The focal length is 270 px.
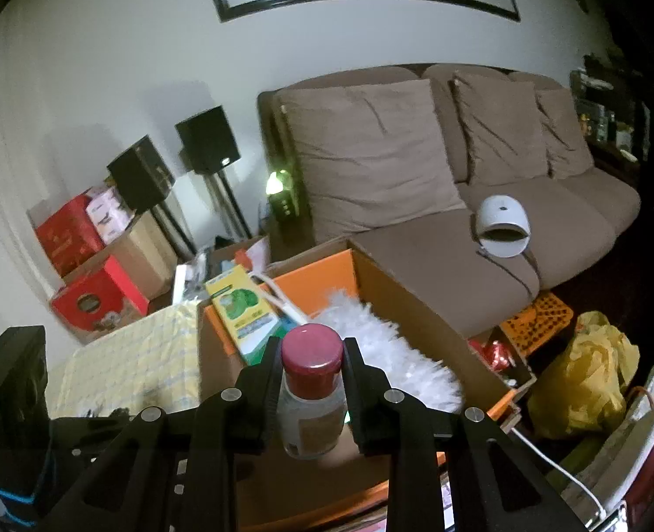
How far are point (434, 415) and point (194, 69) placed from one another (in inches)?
47.50

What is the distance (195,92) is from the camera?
32.17 inches

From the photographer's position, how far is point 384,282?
1.129 feet

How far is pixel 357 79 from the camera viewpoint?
31.68 inches

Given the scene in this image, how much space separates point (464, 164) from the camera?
933mm

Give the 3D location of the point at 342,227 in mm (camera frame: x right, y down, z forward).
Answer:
(49, -118, 820)

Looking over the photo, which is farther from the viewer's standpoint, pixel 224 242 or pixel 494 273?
pixel 224 242

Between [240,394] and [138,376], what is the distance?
422mm

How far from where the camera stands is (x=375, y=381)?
0.295 ft

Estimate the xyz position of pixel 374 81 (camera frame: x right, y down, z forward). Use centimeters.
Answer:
(18.1, -66.6, 80.3)

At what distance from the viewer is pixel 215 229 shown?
3.801 feet

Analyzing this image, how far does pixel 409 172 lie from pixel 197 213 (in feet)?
2.935

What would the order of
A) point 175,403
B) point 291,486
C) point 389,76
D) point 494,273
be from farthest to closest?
point 389,76 > point 494,273 > point 175,403 > point 291,486

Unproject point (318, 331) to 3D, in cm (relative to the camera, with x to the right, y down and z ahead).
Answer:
(-0.4, 2.9, 11.5)

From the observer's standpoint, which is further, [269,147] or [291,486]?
[269,147]

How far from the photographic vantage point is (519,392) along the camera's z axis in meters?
0.557

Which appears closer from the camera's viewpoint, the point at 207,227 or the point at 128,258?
the point at 128,258

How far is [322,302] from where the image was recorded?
0.414 m

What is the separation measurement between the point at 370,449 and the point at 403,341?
19.5 centimetres

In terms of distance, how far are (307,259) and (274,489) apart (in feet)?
1.021

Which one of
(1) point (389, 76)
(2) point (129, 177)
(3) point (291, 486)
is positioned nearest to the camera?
(3) point (291, 486)

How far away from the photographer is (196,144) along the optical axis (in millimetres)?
752

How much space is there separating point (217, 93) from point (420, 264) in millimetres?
974
